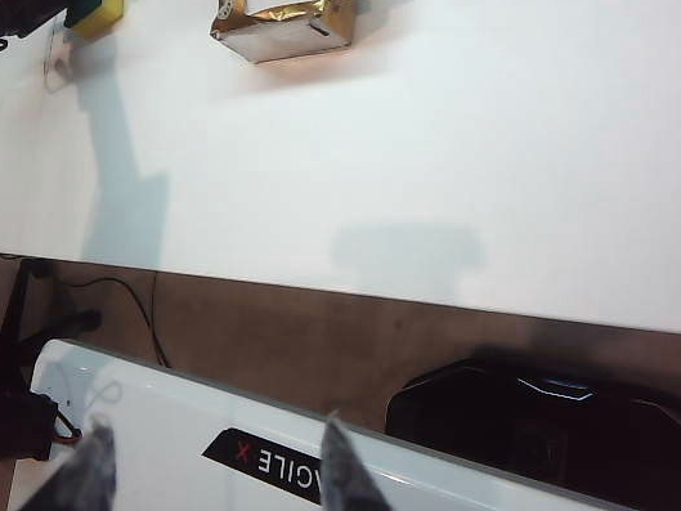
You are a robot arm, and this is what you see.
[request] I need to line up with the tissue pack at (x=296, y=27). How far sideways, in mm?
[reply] right: 16 mm
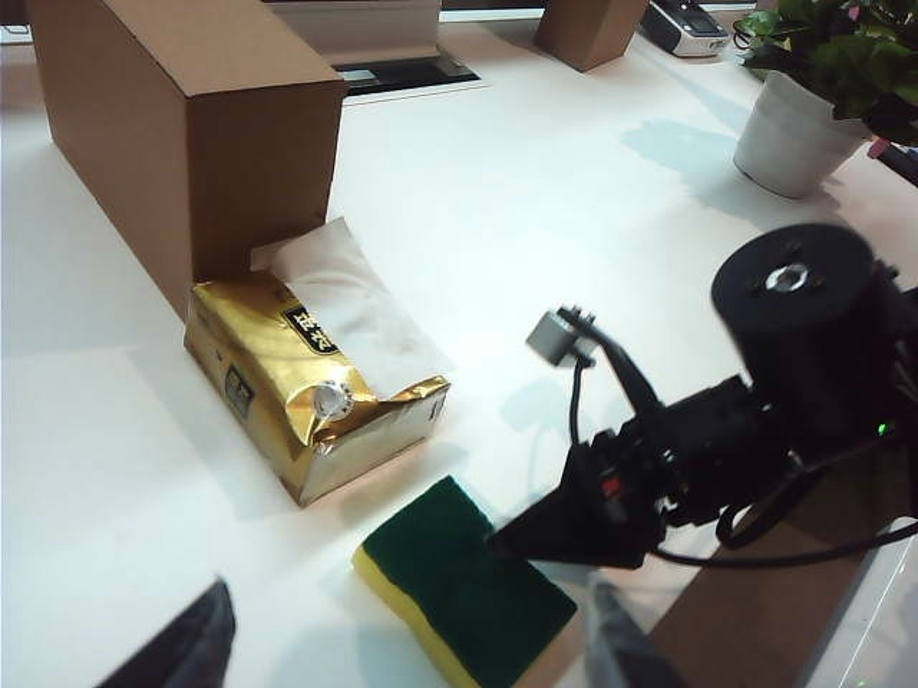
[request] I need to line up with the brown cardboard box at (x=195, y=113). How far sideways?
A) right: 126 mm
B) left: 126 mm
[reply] B
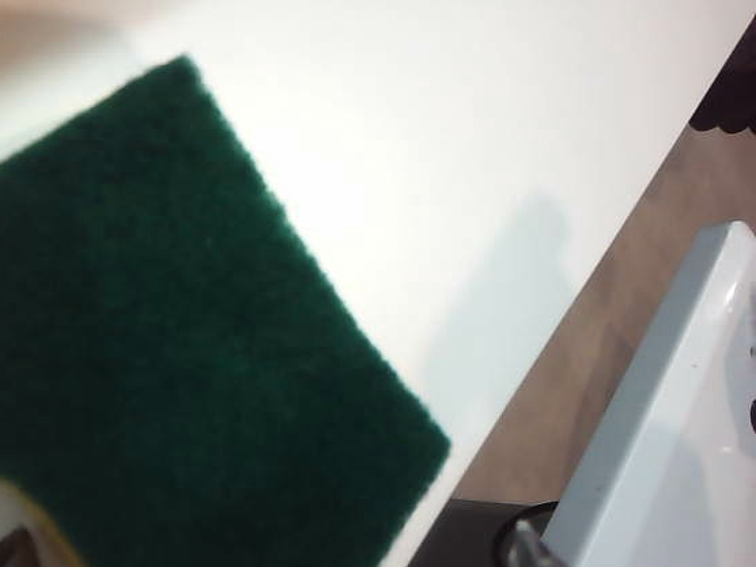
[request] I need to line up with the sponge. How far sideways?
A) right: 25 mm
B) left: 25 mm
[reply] B
